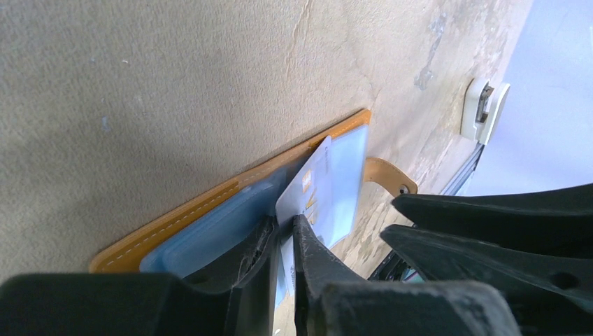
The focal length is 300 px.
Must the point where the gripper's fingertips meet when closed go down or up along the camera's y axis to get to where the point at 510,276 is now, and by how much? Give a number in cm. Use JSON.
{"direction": "down", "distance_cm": 2.5}

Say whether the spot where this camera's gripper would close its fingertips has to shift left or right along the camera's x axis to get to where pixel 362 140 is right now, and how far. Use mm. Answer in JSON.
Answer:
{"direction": "right", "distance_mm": 46}

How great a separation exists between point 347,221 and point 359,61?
0.114 m

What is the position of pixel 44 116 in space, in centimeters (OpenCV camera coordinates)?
(-6.1, -1.3, 7.0)

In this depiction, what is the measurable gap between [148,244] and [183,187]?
23mm

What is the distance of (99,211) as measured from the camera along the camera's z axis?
8.9 cm

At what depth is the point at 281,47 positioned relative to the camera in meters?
0.116

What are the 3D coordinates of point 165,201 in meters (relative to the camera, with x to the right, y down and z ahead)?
(-0.048, 0.011, 0.105)

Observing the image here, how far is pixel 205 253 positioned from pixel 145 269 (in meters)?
0.024

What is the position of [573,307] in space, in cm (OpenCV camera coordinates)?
(12.1, 6.1, 13.3)

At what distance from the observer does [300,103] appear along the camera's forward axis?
0.138 metres

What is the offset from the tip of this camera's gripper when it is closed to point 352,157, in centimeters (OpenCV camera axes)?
(4.0, -3.4, 4.0)

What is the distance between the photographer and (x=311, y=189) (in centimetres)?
16.2

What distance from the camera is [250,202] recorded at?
5.23 inches

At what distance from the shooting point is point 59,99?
0.071 meters

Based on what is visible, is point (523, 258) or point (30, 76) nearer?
point (30, 76)

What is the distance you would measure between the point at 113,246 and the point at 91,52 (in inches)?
2.33

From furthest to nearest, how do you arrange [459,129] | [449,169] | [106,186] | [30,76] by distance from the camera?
[449,169], [459,129], [106,186], [30,76]

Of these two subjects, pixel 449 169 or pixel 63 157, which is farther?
pixel 449 169

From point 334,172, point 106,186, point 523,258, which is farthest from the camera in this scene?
point 334,172

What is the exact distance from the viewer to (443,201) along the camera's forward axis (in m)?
0.173

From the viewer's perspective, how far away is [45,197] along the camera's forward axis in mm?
77

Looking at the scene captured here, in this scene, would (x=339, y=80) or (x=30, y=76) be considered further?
(x=339, y=80)

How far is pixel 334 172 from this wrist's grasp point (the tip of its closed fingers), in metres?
0.050

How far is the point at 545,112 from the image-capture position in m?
0.508

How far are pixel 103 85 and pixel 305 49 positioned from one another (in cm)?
7.7

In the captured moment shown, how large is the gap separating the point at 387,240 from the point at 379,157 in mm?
82
